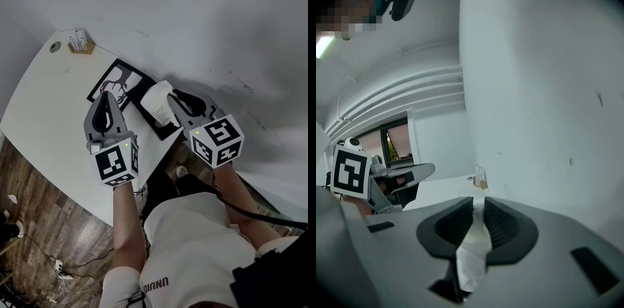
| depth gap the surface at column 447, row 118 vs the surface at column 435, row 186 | 2.2ft. |
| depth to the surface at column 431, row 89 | 3.9ft. |
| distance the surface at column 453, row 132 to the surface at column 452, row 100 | 1.8ft. |
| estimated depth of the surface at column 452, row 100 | 4.5ft. |
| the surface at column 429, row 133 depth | 4.4ft. |
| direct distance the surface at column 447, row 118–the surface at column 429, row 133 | 1.2ft. |
